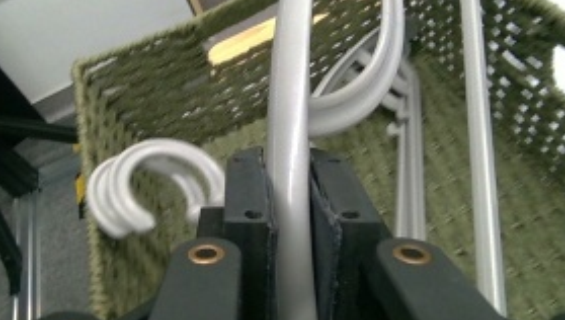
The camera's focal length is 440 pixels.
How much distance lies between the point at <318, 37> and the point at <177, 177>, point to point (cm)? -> ~17.8 centimeters
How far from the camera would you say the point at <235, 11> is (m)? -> It's 0.313 meters away.
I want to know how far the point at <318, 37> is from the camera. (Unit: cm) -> About 35.6 centimeters.
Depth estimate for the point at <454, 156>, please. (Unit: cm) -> It's 31.7 centimeters away.
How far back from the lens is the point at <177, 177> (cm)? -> About 24.7 centimeters.
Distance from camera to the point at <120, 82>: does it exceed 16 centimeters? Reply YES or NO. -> YES.
